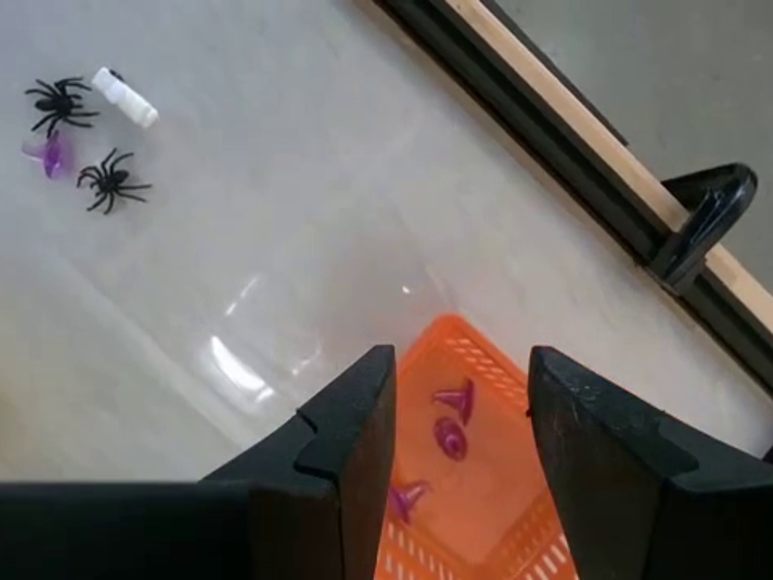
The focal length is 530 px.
(1) Someone meant to say 'the right one' of the black spider near 108,178 and the small purple cone-shaped trinket near 458,397, as the camera sees them, but said 'the left one' by mistake. Which did they intend, the black spider near 108,178 or the small purple cone-shaped trinket near 458,397?
Solution: The small purple cone-shaped trinket.
(2) If someone accidentally deleted half the image and the black spider near 108,178 survived, which half went, right or left?
Solution: Right.
